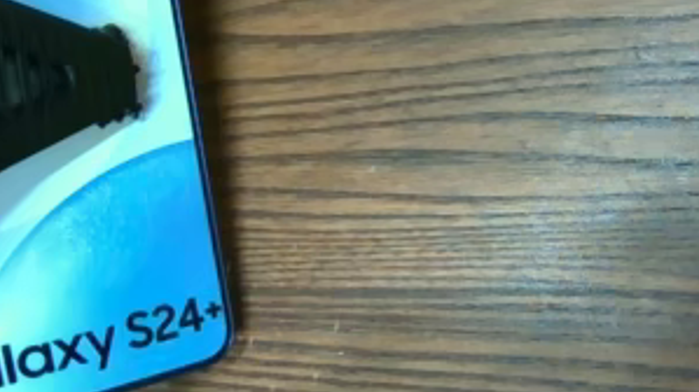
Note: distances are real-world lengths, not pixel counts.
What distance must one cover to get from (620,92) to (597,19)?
0.059ft

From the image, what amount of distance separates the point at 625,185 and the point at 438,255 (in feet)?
0.15

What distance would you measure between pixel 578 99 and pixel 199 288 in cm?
10.3

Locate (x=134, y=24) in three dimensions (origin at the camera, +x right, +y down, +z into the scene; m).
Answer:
(-0.052, -0.041, 0.185)

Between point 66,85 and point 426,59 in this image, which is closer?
point 66,85

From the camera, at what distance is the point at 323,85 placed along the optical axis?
20.2 centimetres

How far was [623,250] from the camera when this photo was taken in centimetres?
17.0

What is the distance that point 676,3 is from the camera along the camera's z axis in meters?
0.17

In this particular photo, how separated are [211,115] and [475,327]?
0.09 metres

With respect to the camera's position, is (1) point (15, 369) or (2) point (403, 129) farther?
(2) point (403, 129)

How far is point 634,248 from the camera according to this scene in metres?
0.17

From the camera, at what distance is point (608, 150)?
0.565 ft

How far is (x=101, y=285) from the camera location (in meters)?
0.18

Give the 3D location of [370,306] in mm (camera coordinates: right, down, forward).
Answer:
(6, 28, 193)

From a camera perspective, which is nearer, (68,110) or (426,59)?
(68,110)

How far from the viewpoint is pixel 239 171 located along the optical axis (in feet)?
0.69

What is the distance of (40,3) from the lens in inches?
7.02

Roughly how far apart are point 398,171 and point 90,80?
0.249 ft

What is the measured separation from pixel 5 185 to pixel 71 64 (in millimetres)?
31

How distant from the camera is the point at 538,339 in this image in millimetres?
176

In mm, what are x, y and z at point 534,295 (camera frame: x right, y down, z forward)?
(44, 23, 177)
